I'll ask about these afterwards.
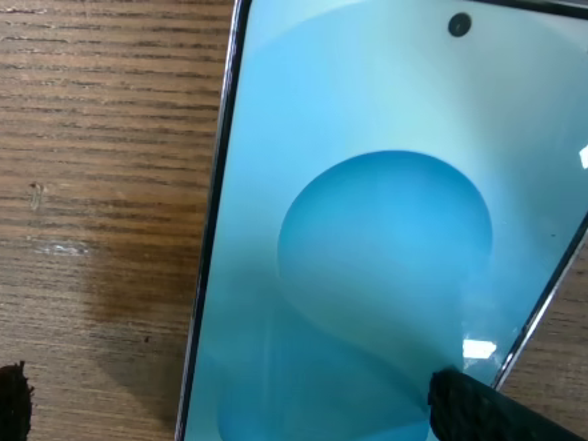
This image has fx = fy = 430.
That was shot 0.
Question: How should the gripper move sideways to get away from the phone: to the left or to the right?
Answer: Left

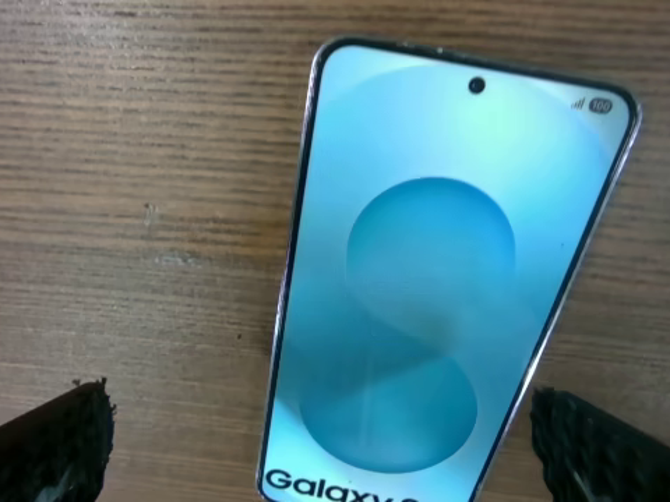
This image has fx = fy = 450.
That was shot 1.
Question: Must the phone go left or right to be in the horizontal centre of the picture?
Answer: Left

